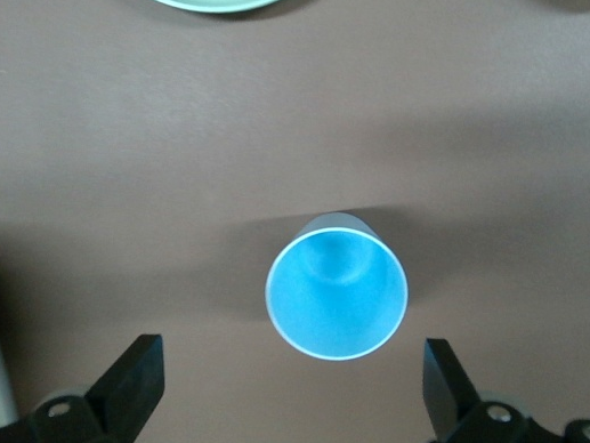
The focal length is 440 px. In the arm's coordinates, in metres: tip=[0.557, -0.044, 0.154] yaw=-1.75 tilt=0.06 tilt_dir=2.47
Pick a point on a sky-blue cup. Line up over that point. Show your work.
Sky-blue cup: pixel (338, 283)
Spot straight below the gripper: (314, 248)
Gap right in the picture ~ 0.017 m
Gap up in the picture ~ -0.026 m
Picture right, in the arm's axes = (cos(yaw), sin(yaw)) = (cos(-1.75), sin(-1.75)) = (-0.178, -0.984)
Picture up, in the arm's axes = (-sin(yaw), cos(yaw)) = (0.984, -0.178)
Move = gap right * picture right + gap up * picture up = 0.017 * (-0.178, -0.984) + (-0.026) * (0.984, -0.178) = (-0.029, -0.012) m
Goal = tip + move = (0.557, -0.044) + (-0.029, -0.012) = (0.528, -0.056) m
Distance to move = sqrt((-0.029)**2 + (-0.012)**2) = 0.031 m
Already lined up (within 0.02 m)? 0.031 >= 0.02, so no
